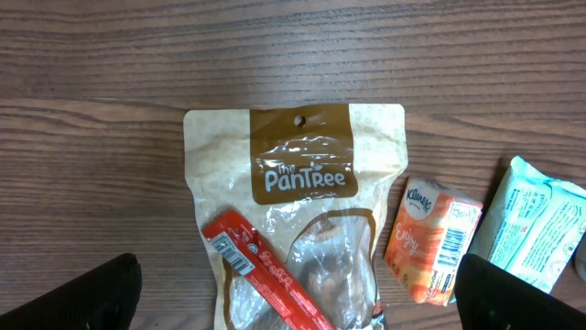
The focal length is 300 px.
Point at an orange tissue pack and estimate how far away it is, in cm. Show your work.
Position in the image: (430, 239)
Edges: (412, 299), (446, 188)
Span in pixels = √((446 - 412)² + (299 - 188)²) = 116 px
True span ≈ 7.8 cm
Distance = focal length × true span / span in pixels = 300 × 7.8 / 116 = 20.2 cm
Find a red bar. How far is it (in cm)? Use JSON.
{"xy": [270, 280], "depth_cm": 20.1}
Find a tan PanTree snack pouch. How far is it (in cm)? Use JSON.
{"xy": [302, 183], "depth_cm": 19.6}
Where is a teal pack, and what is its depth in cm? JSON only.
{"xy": [540, 225], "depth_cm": 22.7}
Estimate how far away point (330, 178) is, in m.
0.20
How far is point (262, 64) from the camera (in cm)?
20.0
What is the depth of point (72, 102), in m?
0.19
